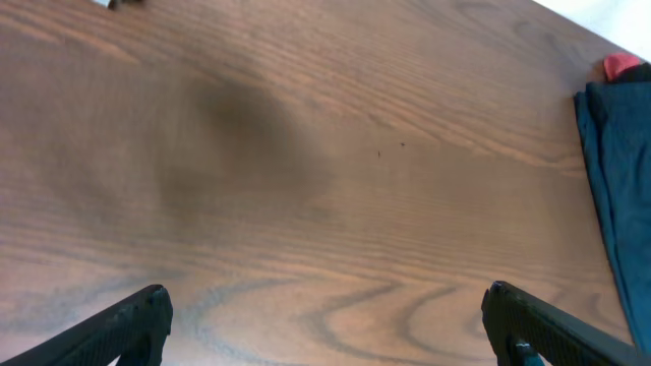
Operator: If you measured straight from pixel 105,153 to pixel 408,202 with a ruler, what would you get in cm? Round it. Digits only.
Robot: 30
Operator: Estimate depth: pixel 191,163. Give it in cm. Round it. Digits only.
Robot: 30
Operator: I'm trying to tell which is farther from the camera, pixel 408,202 or pixel 558,232.
Robot: pixel 558,232
Operator: From the camera's point of view, which is nearer: pixel 105,153 or pixel 622,253?
Robot: pixel 105,153
Operator: Is pixel 5,92 more in the foreground than pixel 575,300? True or false?
Robot: True
Operator: What is the true 3D distance from pixel 622,253 to pixel 575,300 in cm? Round it. Digits only.
Robot: 14
